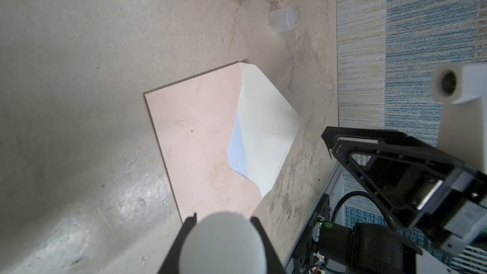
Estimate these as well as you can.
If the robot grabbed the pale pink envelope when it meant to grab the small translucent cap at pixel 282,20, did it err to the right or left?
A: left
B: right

A

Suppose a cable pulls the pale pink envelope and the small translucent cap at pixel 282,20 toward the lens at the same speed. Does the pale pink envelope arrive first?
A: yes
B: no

A

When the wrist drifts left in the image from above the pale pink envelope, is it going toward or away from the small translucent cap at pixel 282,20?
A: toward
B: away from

B

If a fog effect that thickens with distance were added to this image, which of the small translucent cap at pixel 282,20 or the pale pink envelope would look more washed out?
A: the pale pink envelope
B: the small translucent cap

B

